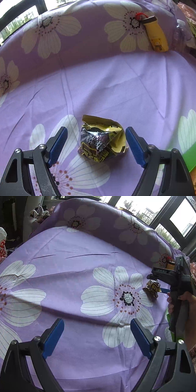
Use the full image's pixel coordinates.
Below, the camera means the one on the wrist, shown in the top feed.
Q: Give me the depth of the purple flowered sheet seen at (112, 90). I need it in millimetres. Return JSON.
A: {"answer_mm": 185}
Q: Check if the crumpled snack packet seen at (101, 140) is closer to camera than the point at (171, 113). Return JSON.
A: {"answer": true}
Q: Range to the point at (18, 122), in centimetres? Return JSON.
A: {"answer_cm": 17.2}
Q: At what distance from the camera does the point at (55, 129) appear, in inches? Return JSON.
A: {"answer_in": 6.1}
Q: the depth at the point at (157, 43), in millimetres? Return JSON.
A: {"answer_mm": 241}
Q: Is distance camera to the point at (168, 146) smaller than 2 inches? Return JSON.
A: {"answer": false}
